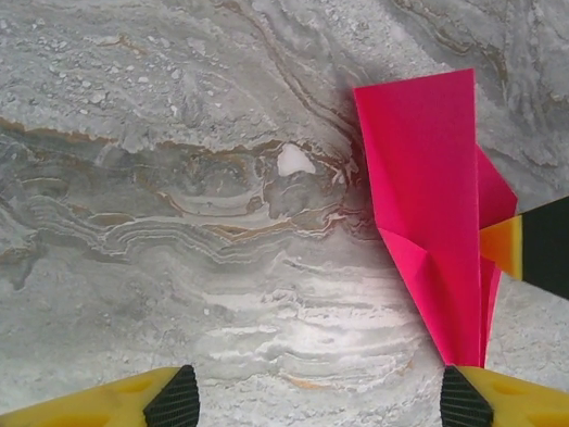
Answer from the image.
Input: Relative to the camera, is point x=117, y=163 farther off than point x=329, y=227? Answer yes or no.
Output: no
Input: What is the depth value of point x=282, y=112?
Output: 23.3 cm
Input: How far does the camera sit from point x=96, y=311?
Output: 17.7 cm
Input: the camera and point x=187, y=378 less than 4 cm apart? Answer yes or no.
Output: no
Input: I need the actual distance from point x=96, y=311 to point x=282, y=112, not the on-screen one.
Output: 13.4 cm
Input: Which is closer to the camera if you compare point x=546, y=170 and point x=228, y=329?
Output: point x=228, y=329
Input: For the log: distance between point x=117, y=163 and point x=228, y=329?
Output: 8.9 cm
